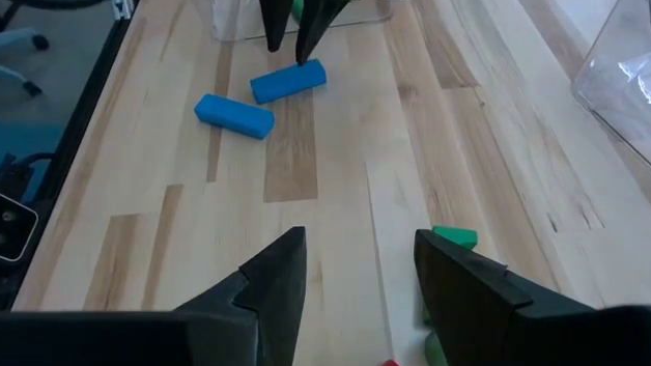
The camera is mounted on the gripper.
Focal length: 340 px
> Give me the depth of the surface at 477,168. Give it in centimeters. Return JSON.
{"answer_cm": 28.6}
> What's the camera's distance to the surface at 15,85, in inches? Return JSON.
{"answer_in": 64.1}
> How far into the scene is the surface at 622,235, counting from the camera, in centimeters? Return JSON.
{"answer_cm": 24.6}
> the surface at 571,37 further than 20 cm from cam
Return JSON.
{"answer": true}
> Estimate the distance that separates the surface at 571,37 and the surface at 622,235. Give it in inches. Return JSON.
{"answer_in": 9.5}
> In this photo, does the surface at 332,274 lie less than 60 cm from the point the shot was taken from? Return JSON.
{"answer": true}
